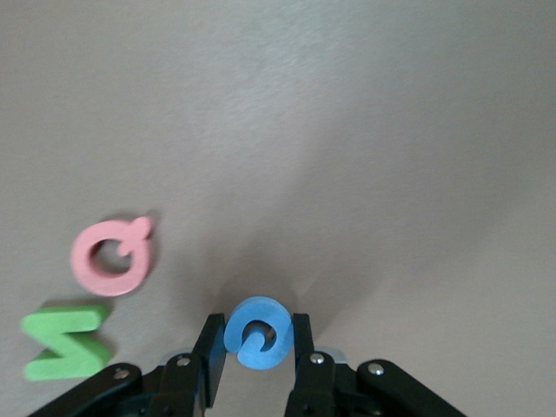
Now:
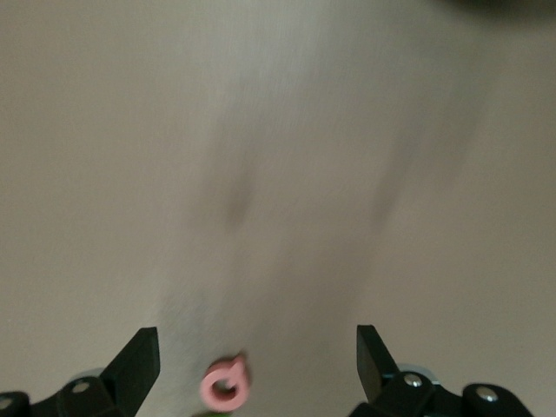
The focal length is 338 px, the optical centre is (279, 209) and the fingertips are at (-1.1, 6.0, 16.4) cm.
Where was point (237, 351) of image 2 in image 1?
[147, 208]
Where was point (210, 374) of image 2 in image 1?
[97, 228]
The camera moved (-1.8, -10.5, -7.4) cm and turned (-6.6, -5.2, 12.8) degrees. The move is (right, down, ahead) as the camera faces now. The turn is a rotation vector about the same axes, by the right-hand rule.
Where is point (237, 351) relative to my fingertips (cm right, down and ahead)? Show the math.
In image 1: (147, 208)
Lens distortion: small
Without the rotation = (147, 208) rotated by (6.6, 5.2, -12.8) degrees = (179, 195)
Parallax in y = 195 - 351 = -156 px
Pixels from centre = 195 - 209 = -14 px
Depth = (focal length * move down - pixels from centre * move ahead) / parallax = (338 * (-10.5) - (-14) * (-7.4)) / (-156) = (-3549 - 103.6) / (-156) = -3652.6 / (-156) = 23.4 cm
Right of the camera = (x - centre x) * depth / focal length = (237 - 279) * 23.4 / 338 = -2.9 cm
Down from the camera = (y - centre y) * depth / focal length = (351 - 209) * 23.4 / 338 = 9.8 cm
Offset = (right, down, depth) - fingertips = (-2.9, 9.8, 23.4) - (-1.1, 6.0, 16.4) = (-1.8, 3.8, 7.0) cm
Would closing now pinch that exact spot? no
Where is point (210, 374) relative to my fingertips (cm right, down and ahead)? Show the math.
In image 1: (97, 228)
Lens distortion: small
Without the rotation = (97, 228) rotated by (6.6, 5.2, -12.8) degrees = (140, 224)
Parallax in y = 224 - 374 = -150 px
Pixels from centre = 224 - 209 = 15 px
Depth = (focal length * move down - pixels from centre * move ahead) / parallax = (338 * (-10.5) - 15 * (-7.4)) / (-150) = (-3549 - (-111)) / (-150) = -3438 / (-150) = 22.9 cm
Right of the camera = (x - centre x) * depth / focal length = (210 - 279) * 22.9 / 338 = -4.7 cm
Down from the camera = (y - centre y) * depth / focal length = (374 - 209) * 22.9 / 338 = 11.2 cm
Offset = (right, down, depth) - fingertips = (-4.7, 11.2, 22.9) - (-1.1, 6.0, 16.4) = (-3.6, 5.2, 6.5) cm
Would closing now pinch that exact spot? no
